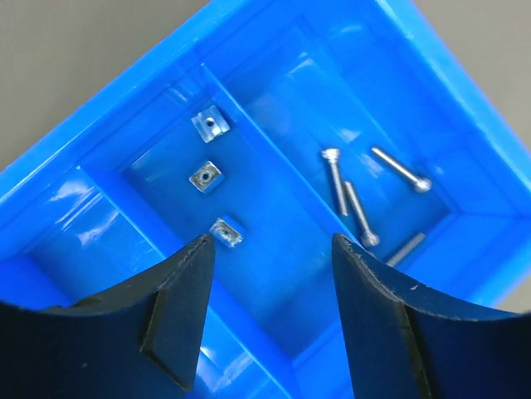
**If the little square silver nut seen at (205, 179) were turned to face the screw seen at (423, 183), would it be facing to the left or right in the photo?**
Right.

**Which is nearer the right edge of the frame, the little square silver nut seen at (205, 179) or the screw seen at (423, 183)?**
The screw.

